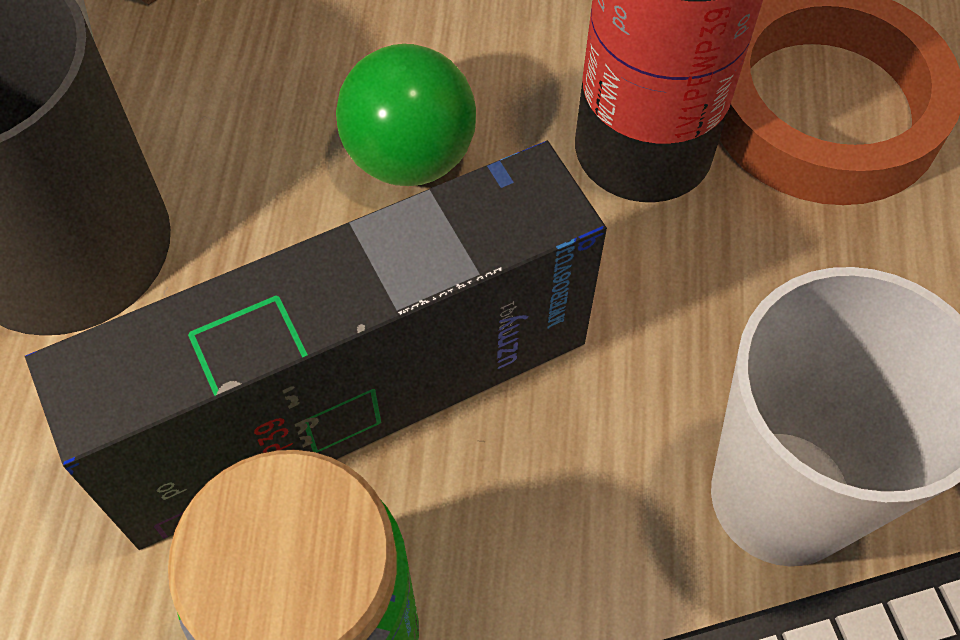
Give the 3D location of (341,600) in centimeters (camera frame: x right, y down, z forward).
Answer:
(-3.6, 7.2, 28.5)

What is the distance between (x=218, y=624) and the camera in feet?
0.93

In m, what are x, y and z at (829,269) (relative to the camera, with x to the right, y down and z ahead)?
(0.105, -0.015, 0.331)

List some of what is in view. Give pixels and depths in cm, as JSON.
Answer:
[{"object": "ball", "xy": [406, 114], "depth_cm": 42.1}, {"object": "cup", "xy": [839, 412], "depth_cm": 38.6}]

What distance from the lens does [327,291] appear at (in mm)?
345

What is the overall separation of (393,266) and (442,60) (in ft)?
0.40

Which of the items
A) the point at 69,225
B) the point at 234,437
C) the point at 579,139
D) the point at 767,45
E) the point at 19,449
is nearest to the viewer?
the point at 234,437

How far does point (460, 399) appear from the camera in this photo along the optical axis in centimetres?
41.6

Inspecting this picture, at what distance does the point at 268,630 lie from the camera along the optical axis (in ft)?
0.92

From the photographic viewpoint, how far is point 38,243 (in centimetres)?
38.0

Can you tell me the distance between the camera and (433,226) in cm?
35.7

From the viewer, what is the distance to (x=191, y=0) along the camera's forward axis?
517 millimetres

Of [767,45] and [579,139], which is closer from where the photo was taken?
[579,139]

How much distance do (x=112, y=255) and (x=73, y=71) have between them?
3.22 inches

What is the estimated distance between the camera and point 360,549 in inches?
11.48

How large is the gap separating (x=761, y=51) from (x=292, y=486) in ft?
1.02

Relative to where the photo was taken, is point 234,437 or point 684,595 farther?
point 684,595

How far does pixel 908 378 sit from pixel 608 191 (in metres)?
0.16
